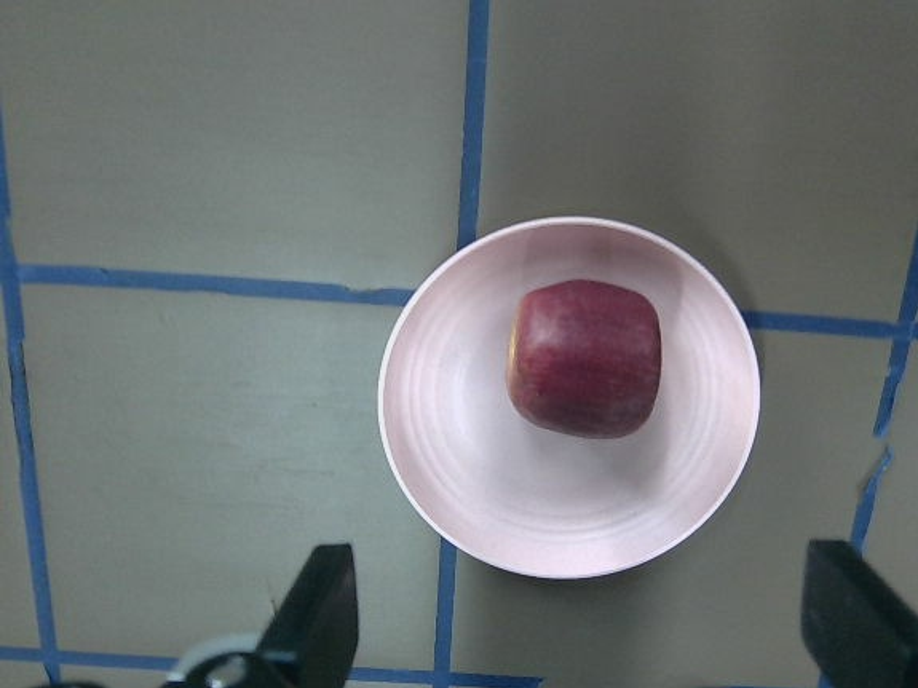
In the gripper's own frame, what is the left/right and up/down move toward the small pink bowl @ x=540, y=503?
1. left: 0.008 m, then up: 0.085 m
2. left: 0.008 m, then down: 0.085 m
2
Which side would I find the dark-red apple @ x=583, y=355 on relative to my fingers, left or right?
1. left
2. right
2
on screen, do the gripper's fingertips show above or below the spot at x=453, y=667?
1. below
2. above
2
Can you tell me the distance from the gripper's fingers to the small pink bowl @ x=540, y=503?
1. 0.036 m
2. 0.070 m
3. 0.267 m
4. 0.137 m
3
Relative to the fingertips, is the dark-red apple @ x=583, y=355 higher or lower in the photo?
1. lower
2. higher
2
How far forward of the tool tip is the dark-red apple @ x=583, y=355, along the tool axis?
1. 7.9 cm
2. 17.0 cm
2
